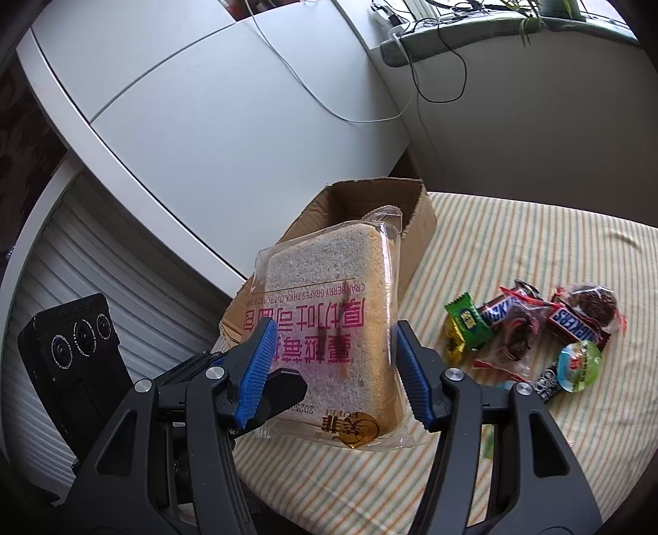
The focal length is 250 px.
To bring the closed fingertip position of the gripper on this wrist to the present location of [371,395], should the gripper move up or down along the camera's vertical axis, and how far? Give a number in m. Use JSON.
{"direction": "down", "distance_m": 0.018}

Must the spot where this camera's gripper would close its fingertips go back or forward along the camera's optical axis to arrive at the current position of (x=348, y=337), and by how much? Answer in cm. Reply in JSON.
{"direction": "back", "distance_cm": 2.3}

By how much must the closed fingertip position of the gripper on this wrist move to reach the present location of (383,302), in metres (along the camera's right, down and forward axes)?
(0.023, -0.018, -0.020)

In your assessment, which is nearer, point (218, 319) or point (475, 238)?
point (475, 238)

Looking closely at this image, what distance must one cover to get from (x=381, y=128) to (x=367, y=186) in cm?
38.1

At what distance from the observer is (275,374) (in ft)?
0.320

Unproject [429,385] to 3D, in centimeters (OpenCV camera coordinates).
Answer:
(3.2, 4.0, 7.0)

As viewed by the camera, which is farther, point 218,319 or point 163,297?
point 218,319

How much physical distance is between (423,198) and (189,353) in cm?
55.4

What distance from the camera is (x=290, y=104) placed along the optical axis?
410 millimetres

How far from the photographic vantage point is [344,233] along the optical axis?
133mm

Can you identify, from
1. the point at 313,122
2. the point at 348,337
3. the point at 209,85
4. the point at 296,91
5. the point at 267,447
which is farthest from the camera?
the point at 313,122

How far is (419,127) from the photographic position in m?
0.627

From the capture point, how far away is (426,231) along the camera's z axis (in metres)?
0.263

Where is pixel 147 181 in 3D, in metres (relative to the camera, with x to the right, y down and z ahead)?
(-0.259, -0.112, 0.278)

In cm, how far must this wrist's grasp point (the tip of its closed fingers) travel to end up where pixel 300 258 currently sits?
4.3

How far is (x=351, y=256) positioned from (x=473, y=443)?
0.098m

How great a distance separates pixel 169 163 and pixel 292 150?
22.5cm

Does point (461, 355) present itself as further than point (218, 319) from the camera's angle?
No

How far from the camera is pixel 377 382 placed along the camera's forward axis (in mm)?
93

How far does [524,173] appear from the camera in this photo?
0.508m

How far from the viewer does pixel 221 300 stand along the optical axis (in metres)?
0.520

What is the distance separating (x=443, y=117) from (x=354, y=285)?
65.5 cm

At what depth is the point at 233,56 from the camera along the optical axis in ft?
1.009

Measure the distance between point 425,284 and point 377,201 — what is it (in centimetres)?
13.7

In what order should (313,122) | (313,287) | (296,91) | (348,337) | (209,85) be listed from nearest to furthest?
1. (348,337)
2. (313,287)
3. (209,85)
4. (296,91)
5. (313,122)

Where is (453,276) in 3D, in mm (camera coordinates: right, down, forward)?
(127, 17, 238)
